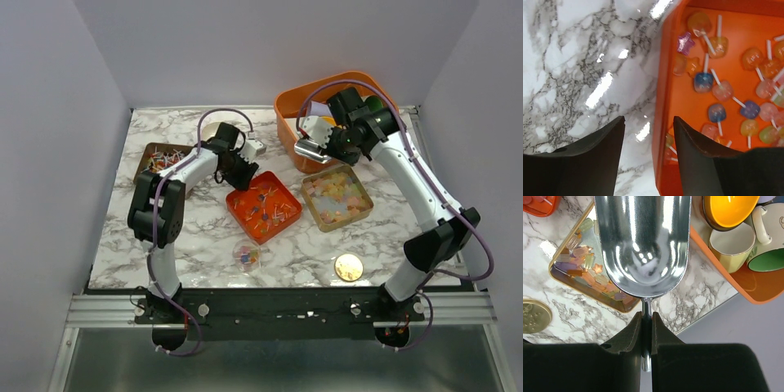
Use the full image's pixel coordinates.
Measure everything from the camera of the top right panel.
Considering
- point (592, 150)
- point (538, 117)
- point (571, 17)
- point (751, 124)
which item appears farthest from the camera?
point (751, 124)

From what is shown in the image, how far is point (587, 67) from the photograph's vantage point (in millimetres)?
163

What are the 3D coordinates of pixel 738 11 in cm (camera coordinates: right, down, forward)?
(8.1, -8.6, 15.4)

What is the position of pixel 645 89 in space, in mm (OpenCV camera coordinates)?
(-10, -11, 176)

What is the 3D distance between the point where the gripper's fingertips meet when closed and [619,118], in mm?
28

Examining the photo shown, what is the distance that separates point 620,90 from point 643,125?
0.165 feet

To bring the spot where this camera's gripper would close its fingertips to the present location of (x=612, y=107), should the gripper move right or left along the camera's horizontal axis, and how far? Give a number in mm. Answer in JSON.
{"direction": "left", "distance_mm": 41}

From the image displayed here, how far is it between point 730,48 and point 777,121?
4.46 inches

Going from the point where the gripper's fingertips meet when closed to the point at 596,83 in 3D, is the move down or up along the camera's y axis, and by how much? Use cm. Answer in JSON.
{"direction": "up", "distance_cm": 3.7}

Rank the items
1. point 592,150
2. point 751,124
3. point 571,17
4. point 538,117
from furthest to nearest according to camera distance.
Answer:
point 751,124 > point 538,117 > point 571,17 > point 592,150

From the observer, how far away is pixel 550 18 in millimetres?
146

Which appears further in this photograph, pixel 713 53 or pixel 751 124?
pixel 751 124

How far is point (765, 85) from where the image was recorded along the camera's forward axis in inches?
7.12

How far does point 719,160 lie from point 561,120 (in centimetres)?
18.3

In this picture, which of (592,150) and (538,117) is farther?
(538,117)

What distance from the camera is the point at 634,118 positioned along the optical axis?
186 mm

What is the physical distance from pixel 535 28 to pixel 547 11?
2.0 cm

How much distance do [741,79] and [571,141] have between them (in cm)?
21.1

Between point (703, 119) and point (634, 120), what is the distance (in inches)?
3.25

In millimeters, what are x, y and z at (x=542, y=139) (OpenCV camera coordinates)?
(-130, 45, 184)

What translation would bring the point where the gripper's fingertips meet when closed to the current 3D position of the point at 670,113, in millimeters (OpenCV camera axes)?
(24, -3, 38)

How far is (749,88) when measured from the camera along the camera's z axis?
18.5cm

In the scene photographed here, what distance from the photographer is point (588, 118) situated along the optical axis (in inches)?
7.12

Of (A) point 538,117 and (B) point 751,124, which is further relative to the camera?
(B) point 751,124

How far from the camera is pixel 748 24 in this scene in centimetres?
16.1

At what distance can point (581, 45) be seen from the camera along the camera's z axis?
15.5 centimetres

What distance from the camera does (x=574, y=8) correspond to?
5.70 inches
